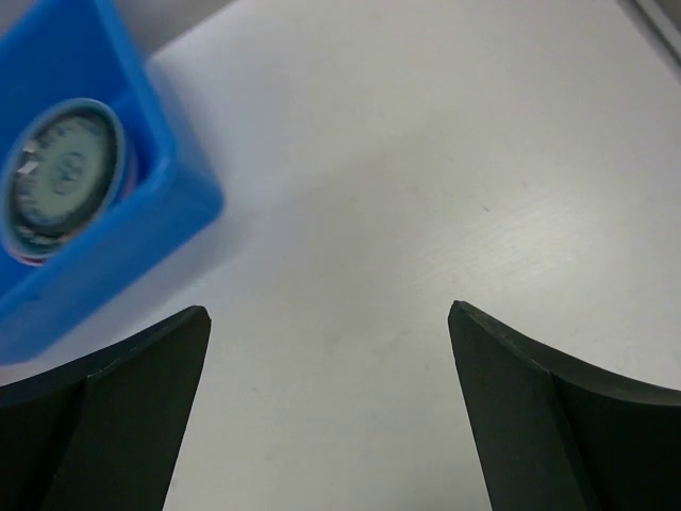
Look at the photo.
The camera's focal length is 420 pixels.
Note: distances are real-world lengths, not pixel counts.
- From pixel (510,158), how far is pixel (40,333)? A rough figure will do.
- Looks like 51 centimetres.
- How far from the camera would you say the bin seen at (108,257) is? A rough figure will do.
- Looks like 39 centimetres.
- Tell me the distance from the viewpoint to pixel (11,307). A rough figure will do.
- 36 centimetres or so.
